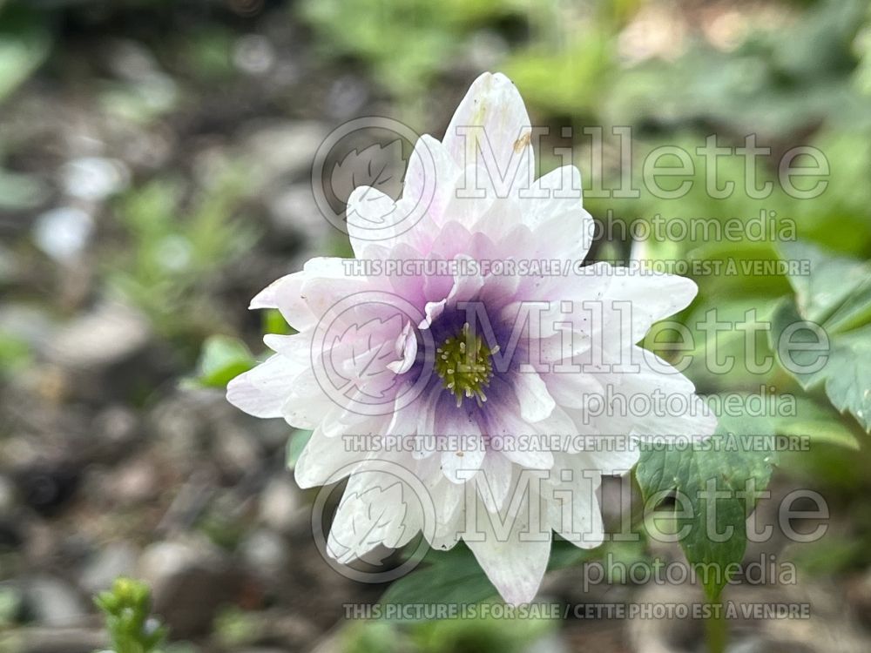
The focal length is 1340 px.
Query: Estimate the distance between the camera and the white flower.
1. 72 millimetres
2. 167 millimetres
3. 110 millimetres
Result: 3. 110 millimetres
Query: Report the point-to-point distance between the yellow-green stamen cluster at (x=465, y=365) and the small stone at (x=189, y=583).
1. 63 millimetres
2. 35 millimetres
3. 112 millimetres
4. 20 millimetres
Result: 1. 63 millimetres
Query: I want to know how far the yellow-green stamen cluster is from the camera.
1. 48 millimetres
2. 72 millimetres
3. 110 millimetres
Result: 3. 110 millimetres
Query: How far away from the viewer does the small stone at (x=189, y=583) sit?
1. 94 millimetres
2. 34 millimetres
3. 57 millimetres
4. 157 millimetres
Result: 4. 157 millimetres
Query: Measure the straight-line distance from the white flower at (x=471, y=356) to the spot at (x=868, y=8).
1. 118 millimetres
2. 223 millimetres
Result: 1. 118 millimetres
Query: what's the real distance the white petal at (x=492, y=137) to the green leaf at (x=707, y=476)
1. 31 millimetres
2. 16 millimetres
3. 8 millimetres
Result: 1. 31 millimetres
